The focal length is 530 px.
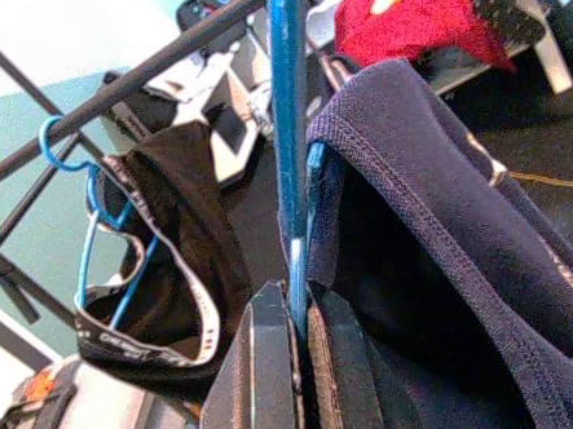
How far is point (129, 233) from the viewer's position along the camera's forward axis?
1.932ft

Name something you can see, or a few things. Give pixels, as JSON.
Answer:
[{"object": "blue wire", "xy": [287, 115]}]

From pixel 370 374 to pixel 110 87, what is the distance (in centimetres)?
47.4

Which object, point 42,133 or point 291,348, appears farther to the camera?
point 42,133

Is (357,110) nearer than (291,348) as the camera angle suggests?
No

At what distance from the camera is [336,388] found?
74mm

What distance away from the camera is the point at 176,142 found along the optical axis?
642mm

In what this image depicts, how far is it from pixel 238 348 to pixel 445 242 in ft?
0.162

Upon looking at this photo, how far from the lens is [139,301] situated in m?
0.570

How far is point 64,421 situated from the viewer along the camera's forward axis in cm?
124.0

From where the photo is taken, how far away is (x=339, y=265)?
13.2cm

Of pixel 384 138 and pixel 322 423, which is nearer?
pixel 322 423

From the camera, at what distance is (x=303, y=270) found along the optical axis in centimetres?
9.4

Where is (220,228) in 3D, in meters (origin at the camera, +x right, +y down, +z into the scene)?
(-0.081, 0.017, 0.643)

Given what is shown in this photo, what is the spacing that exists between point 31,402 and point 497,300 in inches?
61.13

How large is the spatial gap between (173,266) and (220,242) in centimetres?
6.5

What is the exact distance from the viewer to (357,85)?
12.3 cm

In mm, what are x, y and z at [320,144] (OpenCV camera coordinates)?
(7, -15, 112)
